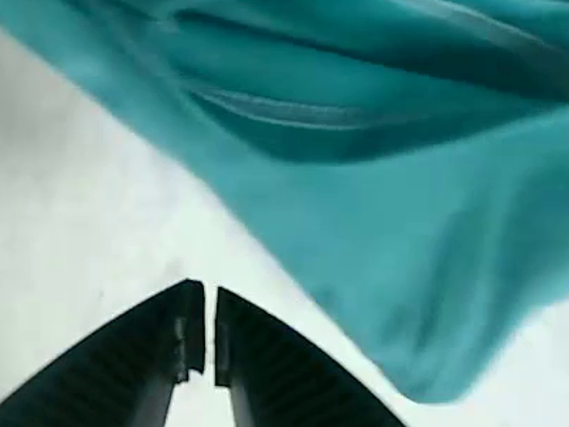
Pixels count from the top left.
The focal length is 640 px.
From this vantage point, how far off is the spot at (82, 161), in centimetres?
16.7
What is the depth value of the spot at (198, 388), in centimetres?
20.8
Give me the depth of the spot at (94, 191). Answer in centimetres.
17.2
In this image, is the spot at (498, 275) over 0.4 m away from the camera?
nope
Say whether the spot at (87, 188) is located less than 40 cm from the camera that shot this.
yep
